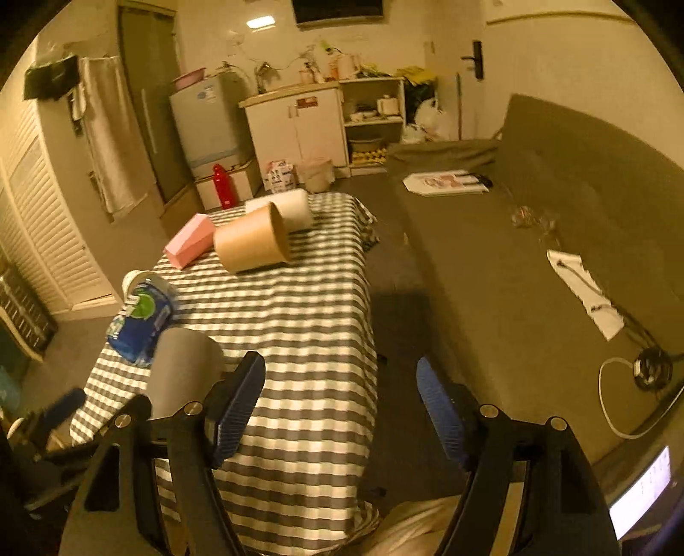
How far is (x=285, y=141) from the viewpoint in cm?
177.5

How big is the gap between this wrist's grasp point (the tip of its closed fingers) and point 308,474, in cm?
11.5

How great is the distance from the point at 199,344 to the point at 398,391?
0.670m

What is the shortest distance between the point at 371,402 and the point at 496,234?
0.697 meters

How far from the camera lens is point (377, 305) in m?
1.008

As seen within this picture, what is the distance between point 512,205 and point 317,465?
1035 mm

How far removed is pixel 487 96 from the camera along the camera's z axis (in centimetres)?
100.8

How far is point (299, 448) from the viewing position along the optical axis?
0.598 ft

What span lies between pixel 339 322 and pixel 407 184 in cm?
90.4

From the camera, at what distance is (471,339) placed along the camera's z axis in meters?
0.474

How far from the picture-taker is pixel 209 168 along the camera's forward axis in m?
1.764

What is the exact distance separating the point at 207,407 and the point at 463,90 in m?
1.948

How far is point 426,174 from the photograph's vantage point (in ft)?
3.455

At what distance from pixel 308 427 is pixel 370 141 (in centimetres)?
211.9

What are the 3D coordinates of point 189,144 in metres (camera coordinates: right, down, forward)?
(-1.197, -1.117, 1.588)

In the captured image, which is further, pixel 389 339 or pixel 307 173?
pixel 307 173

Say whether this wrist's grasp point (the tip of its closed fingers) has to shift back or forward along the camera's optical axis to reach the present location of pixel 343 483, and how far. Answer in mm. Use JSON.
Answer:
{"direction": "forward", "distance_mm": 28}

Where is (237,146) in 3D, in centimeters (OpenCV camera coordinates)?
(-79.0, -105.4, 167.2)

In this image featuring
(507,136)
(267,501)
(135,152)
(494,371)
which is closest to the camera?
(267,501)

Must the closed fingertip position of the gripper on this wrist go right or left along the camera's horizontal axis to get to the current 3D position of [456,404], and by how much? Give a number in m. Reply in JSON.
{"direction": "right", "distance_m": 0.036}

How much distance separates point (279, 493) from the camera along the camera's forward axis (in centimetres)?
15.4

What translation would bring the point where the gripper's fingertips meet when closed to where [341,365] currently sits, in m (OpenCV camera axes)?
(-0.001, 0.036, 0.108)

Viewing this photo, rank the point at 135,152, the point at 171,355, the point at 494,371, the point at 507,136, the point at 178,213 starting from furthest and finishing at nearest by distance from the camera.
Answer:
the point at 178,213 > the point at 135,152 > the point at 507,136 > the point at 494,371 > the point at 171,355

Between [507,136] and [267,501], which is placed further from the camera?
[507,136]

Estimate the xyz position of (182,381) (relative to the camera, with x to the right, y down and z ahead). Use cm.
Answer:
(-13.3, 7.9, 18.2)

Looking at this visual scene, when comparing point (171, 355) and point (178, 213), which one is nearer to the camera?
point (171, 355)

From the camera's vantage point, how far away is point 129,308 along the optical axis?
24.2cm
